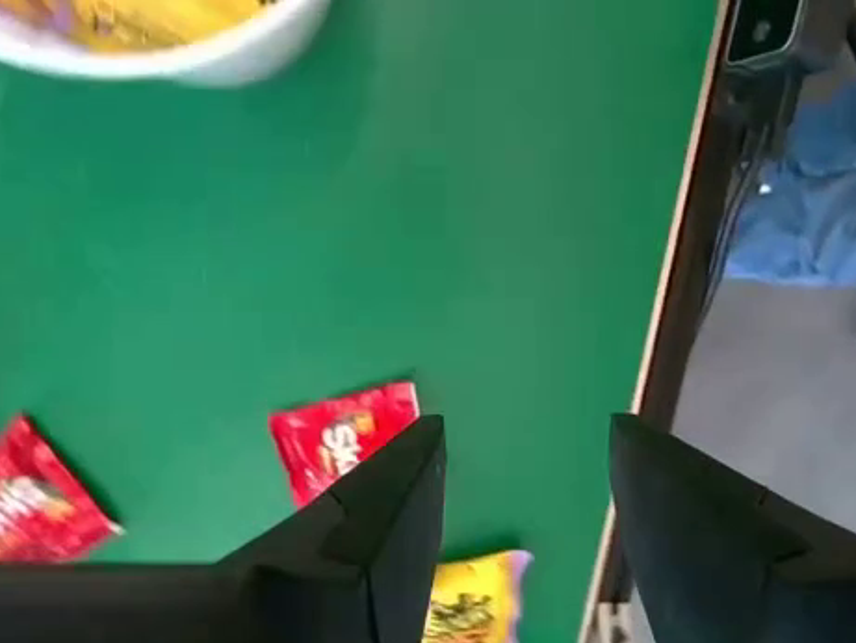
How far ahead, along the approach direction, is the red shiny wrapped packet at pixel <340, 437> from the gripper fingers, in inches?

6.4 in

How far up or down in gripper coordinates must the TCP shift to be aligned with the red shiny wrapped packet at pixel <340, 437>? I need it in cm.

9.0 cm down

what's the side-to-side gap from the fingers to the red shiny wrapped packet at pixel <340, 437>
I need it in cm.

7.9 cm to the left

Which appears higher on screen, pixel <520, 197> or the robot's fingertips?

pixel <520, 197>

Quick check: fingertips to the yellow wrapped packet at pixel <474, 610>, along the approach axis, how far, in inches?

5.9 in

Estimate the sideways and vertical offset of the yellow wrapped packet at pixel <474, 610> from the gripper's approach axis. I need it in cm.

1.4 cm to the left, 18.3 cm down

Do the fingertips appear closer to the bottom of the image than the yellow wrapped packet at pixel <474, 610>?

no

